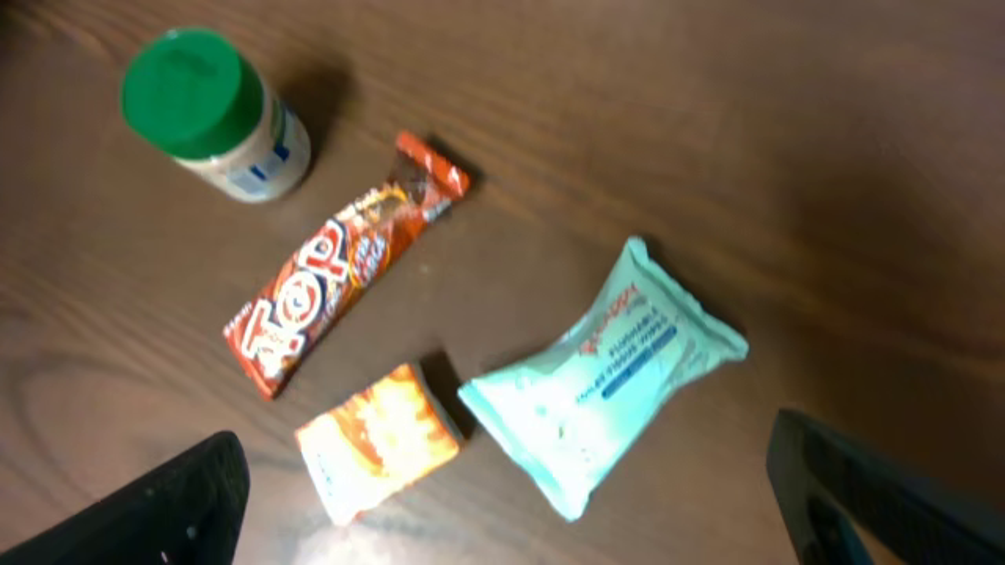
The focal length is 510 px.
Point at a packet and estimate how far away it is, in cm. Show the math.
Location: (570, 402)
Endpoints: (513, 459), (687, 292)
Span in pixels = √((687 − 513)² + (459 − 292)²) = 241 px
True span ≈ 12.3 cm
Depth = focal length × true span / span in pixels = 510 × 12.3 / 241 = 26.0 cm
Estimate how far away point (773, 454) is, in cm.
9.1
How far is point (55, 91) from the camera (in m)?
0.37
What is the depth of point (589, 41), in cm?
33.0
